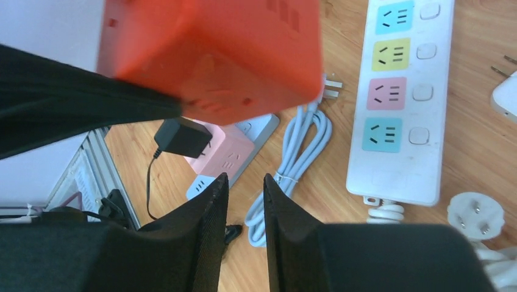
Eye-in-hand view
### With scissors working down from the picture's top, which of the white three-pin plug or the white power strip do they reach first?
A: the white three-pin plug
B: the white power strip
B

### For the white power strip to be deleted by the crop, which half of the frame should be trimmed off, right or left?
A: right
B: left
A

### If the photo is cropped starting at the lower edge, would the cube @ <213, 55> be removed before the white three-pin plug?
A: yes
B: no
B

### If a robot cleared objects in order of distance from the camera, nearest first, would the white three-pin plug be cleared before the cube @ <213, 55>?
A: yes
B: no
B

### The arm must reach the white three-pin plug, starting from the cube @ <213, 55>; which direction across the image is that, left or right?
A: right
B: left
A

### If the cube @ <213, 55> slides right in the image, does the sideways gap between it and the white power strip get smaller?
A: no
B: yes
B

